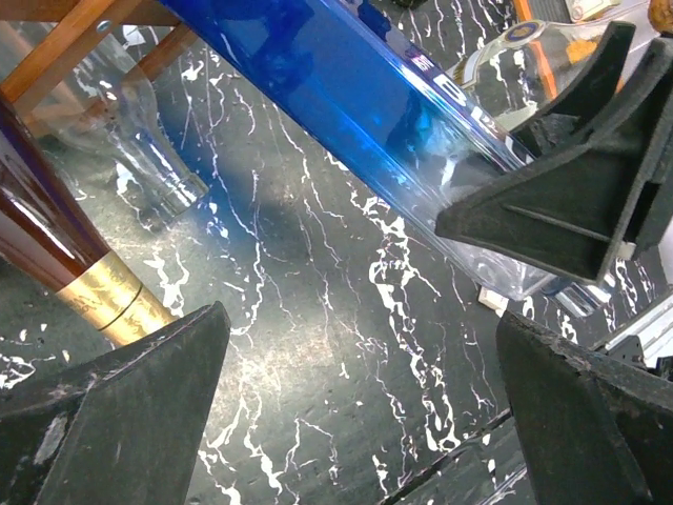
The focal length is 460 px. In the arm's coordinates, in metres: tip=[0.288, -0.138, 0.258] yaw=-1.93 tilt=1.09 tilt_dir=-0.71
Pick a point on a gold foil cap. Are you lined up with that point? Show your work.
Gold foil cap: pixel (108, 297)
Where the gripper would land, going straight down: (191, 308)
Error right in the image ≈ -0.066 m
Error up in the image ≈ 0.006 m
Image right, in the arm's axes = (cos(yaw), sin(yaw)) = (cos(-1.93), sin(-1.93)) = (-0.352, -0.936)
Image up, in the arm's axes = (-sin(yaw), cos(yaw)) = (0.936, -0.352)
Move = error right × image right + error up × image up = -0.066 × (-0.352, -0.936) + 0.006 × (0.936, -0.352) = (0.029, 0.060) m
Goal = tip + move = (0.288, -0.138) + (0.029, 0.060) = (0.317, -0.078) m
Length of the move = √(0.029² + 0.060²) = 0.067 m
Lined up (within 0.02 m)? 0.067 ≥ 0.02, so no
